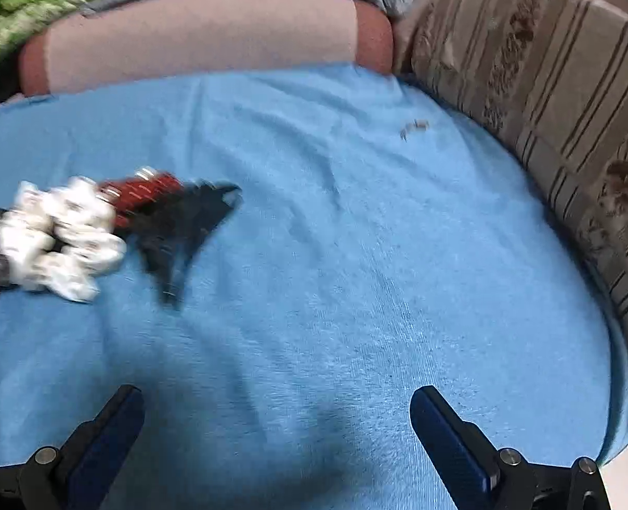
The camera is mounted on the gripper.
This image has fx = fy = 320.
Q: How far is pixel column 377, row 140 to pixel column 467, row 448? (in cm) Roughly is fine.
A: 36
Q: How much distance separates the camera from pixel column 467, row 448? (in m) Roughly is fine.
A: 0.07
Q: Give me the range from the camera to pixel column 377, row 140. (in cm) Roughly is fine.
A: 37
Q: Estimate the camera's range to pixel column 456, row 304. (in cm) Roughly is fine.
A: 22
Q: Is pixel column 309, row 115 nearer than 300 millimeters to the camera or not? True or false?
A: false
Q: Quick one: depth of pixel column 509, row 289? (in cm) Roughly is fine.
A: 24
